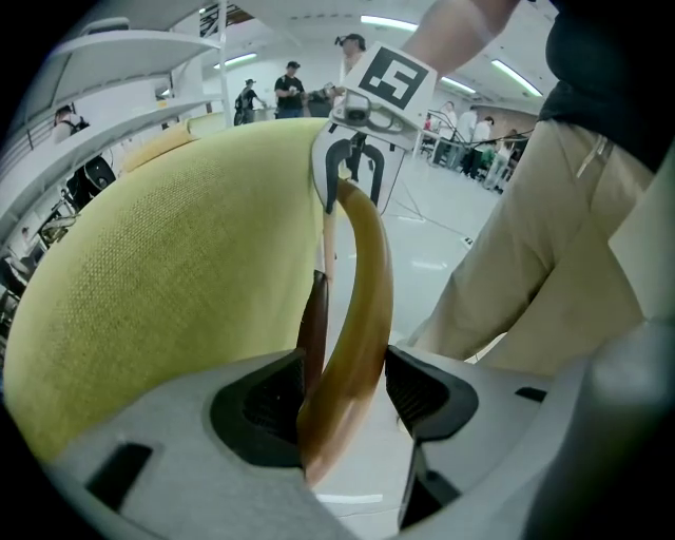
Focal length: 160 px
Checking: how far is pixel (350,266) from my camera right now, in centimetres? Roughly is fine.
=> approximately 104 centimetres
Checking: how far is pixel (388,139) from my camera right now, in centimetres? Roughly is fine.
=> approximately 15 centimetres
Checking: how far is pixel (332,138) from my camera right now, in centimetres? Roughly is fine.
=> approximately 15 centimetres
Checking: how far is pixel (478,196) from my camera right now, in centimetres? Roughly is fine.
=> approximately 215 centimetres
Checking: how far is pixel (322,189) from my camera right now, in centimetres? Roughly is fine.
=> approximately 19 centimetres
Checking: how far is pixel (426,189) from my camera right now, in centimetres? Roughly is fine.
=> approximately 201 centimetres
